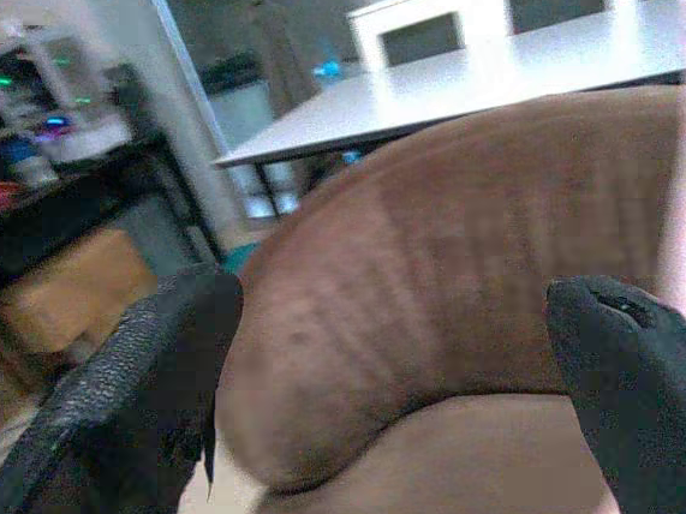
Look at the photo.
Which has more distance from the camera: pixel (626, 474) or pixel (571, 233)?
pixel (571, 233)

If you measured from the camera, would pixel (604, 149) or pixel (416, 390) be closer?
pixel (604, 149)

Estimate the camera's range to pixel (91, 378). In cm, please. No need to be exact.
6

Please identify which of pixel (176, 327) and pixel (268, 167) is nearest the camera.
pixel (176, 327)

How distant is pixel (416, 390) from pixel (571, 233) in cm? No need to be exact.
31

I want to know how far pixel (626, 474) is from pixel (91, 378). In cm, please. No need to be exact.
8

